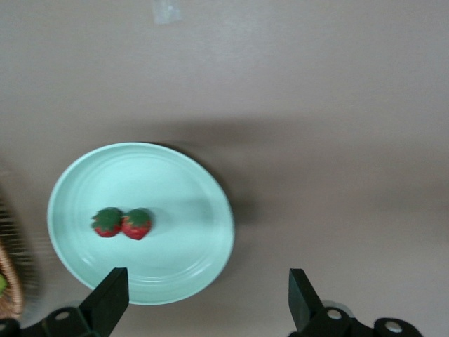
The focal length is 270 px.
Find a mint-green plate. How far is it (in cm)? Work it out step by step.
Location: (175, 183)
Endpoints: (53, 189), (229, 255)
Apparent span = sqrt((229 - 53)**2 + (255 - 189)**2) = 188 px
True span ~ 19.9 cm
Distance = focal length * true span / apparent span = 270 * 19.9 / 188 = 28.6 cm
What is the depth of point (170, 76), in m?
0.270
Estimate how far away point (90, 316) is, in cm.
11.2
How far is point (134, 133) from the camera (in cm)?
28.7
